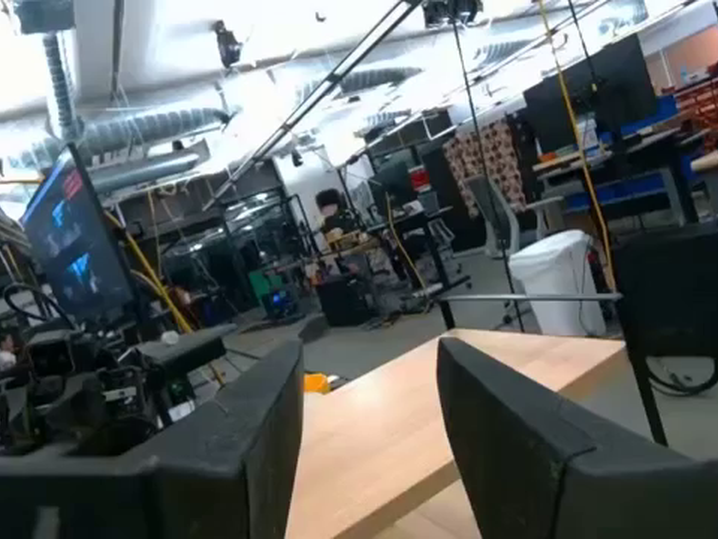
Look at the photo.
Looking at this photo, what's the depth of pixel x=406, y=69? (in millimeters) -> Around 4958 millimeters.
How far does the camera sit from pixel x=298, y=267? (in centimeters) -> Around 535.8 centimeters.
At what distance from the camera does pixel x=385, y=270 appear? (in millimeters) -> It's about 4994 millimeters away.
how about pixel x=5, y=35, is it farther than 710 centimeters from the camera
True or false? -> false
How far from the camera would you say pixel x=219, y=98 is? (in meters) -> Maybe 4.444 meters.
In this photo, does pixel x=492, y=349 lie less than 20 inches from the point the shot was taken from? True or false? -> true
